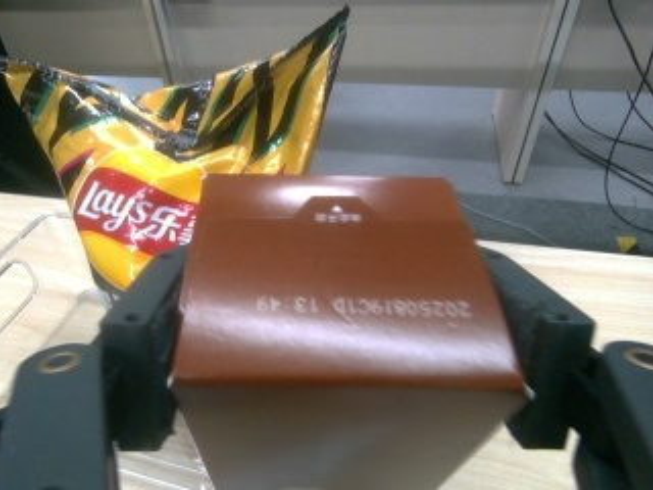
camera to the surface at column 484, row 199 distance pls 59.6 inches
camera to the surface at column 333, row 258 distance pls 3.1 inches
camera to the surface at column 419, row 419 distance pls 2.9 inches
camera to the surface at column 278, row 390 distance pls 2.6 inches
